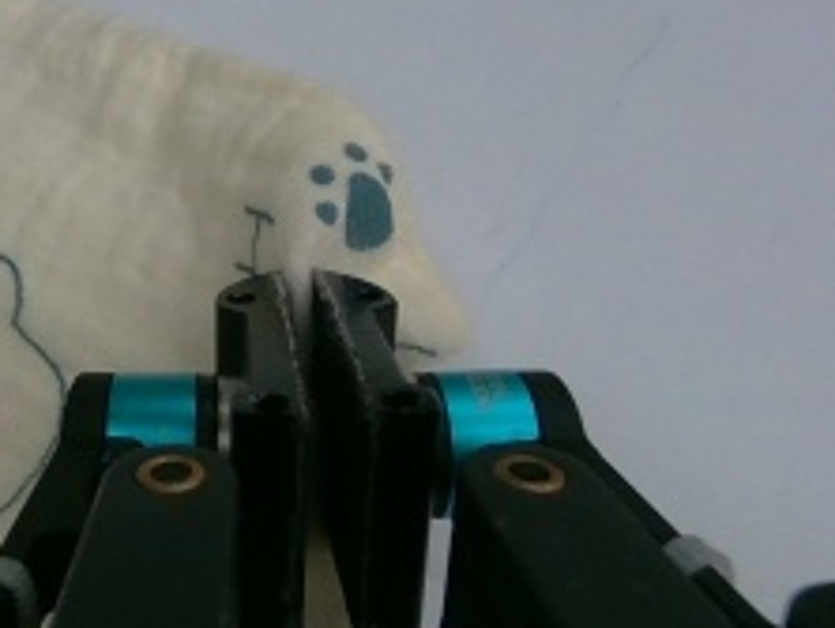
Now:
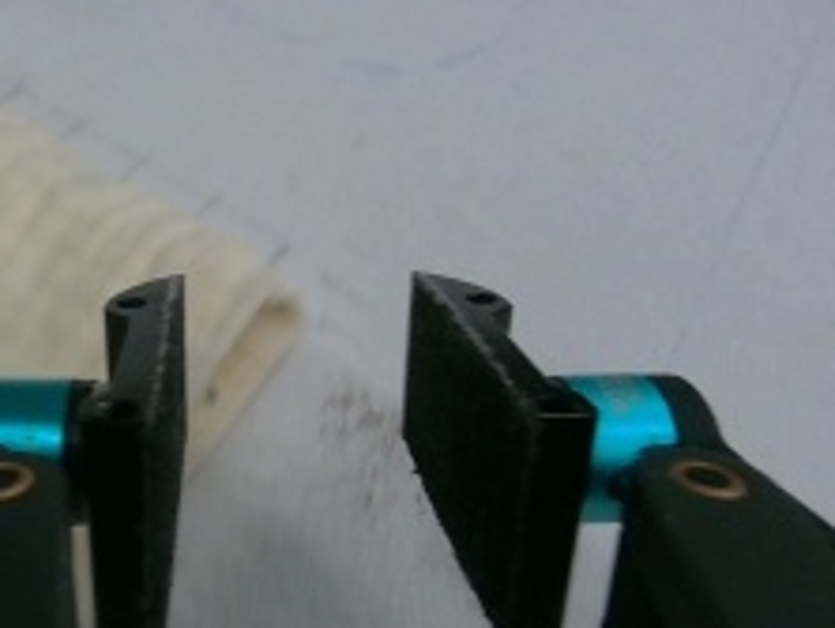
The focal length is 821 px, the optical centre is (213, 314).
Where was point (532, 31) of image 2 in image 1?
hidden
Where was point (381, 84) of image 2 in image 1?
hidden
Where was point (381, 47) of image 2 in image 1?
hidden
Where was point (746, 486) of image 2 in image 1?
on the gripper
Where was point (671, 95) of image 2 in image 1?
hidden
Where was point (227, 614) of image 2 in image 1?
out of view
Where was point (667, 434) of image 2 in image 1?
on the gripper
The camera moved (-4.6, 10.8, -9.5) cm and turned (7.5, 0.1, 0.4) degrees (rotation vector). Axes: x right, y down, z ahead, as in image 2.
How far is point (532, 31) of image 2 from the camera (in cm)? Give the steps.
Same point in image 1: hidden, so can't triangulate
Depth ~ 22.1 cm
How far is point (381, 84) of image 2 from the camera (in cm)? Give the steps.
Same point in image 1: hidden, so can't triangulate
Depth ~ 20.4 cm
